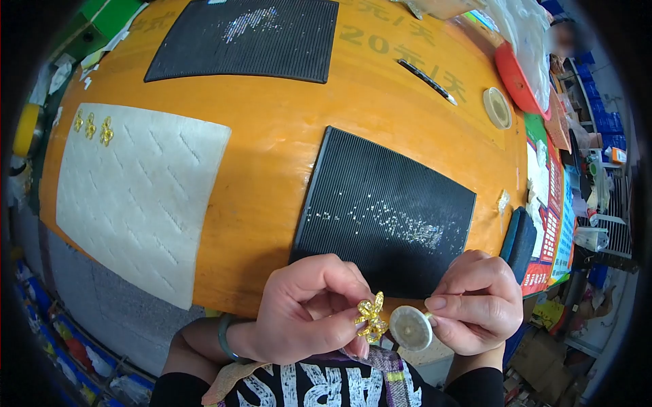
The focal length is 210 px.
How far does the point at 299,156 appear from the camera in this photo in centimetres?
17.1

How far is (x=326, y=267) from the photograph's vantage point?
0.120 meters

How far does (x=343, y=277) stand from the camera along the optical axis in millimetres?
118

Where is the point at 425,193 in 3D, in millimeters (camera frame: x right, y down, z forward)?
(102, -19, 197)

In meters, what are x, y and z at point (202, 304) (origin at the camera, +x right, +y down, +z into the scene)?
(-0.118, 0.087, 0.161)

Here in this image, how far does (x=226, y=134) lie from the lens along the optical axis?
145 millimetres

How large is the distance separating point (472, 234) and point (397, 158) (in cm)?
15.0

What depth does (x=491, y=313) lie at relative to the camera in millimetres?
82

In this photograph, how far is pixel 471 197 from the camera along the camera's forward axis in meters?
0.210

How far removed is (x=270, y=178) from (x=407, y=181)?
0.416 ft

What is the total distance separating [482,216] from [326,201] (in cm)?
21.9

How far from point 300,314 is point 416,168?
0.169 meters

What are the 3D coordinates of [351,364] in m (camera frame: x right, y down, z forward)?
(0.027, 0.159, 0.177)

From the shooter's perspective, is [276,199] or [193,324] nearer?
[276,199]

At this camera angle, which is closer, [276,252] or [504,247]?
[276,252]

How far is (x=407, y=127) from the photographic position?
7.54 inches

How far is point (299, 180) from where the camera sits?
172 mm

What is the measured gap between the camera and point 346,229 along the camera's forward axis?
0.593 feet

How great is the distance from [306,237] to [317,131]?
0.092 meters

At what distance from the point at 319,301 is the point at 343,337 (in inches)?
1.87
